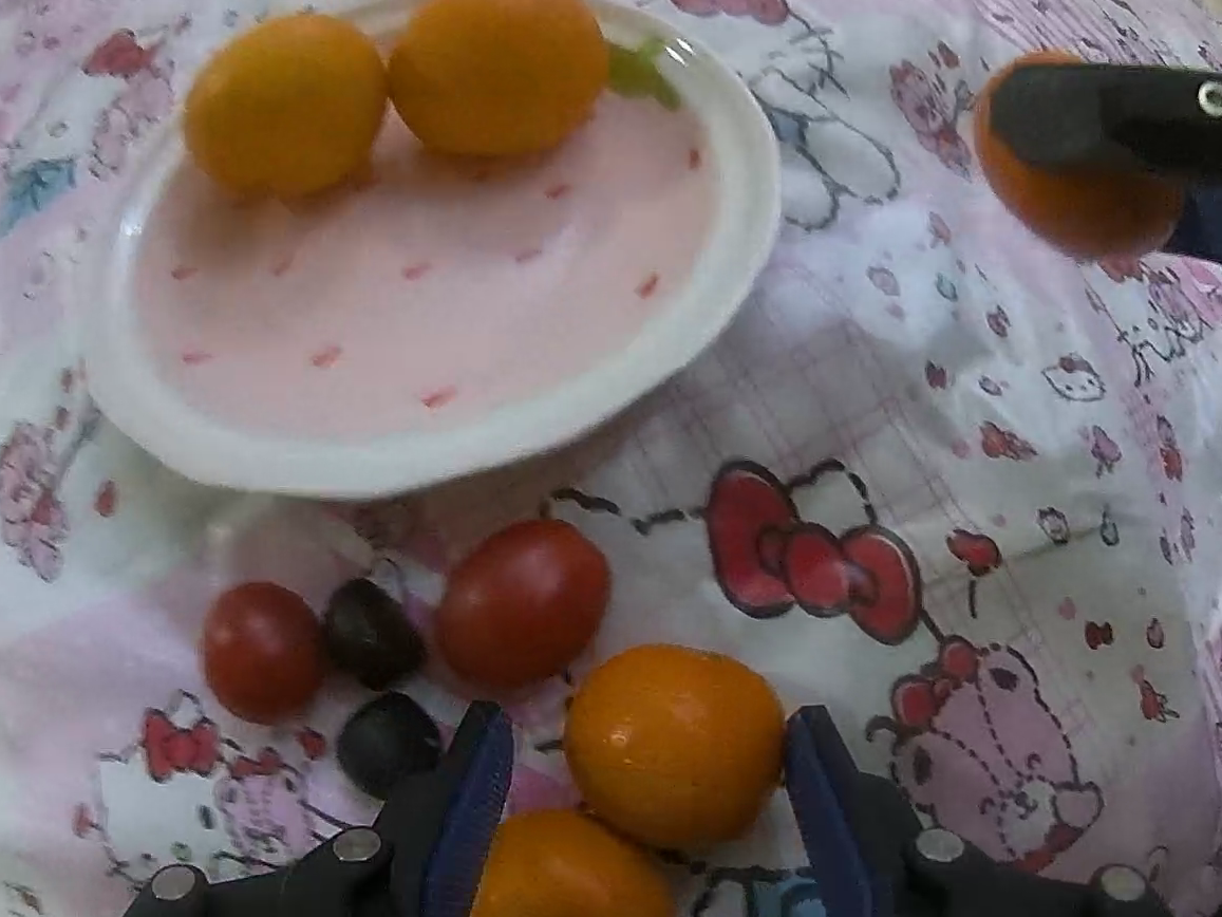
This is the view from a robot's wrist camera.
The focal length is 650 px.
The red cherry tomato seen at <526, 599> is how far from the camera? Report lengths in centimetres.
12.5cm
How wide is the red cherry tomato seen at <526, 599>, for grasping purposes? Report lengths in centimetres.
3.8cm
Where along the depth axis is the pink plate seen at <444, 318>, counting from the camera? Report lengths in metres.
0.154m
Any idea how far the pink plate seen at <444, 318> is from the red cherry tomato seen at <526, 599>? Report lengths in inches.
3.2in
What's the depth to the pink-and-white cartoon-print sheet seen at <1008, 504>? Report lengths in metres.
0.145m
